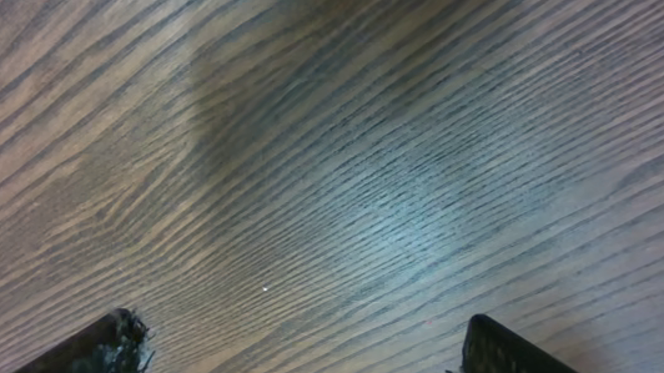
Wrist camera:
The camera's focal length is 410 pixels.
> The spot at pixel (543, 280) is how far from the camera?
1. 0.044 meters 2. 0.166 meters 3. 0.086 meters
2. 0.166 meters
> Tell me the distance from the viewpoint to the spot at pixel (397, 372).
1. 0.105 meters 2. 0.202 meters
2. 0.202 meters
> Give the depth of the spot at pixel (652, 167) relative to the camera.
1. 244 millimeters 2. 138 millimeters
2. 138 millimeters
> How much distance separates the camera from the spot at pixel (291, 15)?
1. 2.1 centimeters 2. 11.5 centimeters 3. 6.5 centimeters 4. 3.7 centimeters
2. 11.5 centimeters
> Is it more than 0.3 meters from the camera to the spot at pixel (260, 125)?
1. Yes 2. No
2. No
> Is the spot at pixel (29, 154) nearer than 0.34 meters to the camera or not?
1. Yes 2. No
1. Yes
